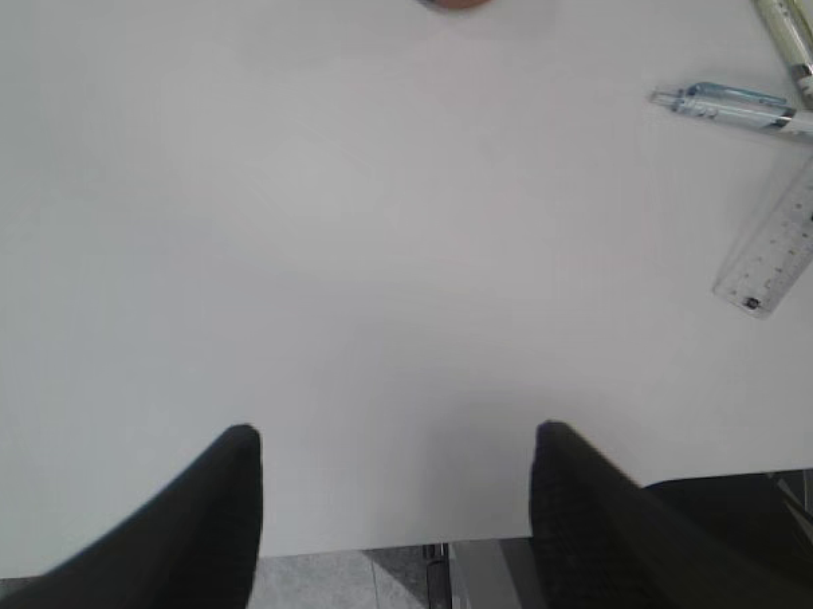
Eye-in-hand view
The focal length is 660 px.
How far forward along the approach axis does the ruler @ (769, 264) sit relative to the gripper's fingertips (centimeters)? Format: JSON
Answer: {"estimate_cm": 21.6}
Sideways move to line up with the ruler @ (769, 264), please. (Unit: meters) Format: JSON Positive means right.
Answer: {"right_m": 0.188}
